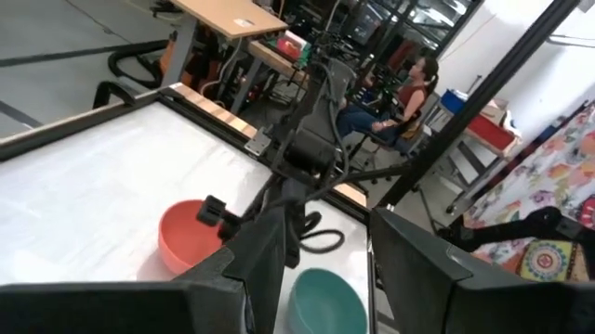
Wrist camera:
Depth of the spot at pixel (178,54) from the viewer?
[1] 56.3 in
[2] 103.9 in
[2]
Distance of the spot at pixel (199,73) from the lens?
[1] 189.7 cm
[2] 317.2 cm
[2]
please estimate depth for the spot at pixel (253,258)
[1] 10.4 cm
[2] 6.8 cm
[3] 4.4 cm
[2]
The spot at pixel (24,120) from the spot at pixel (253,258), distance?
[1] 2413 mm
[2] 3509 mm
[1]
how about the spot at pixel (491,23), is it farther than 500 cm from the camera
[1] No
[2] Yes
[1]
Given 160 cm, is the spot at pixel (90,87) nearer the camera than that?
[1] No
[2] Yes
[1]
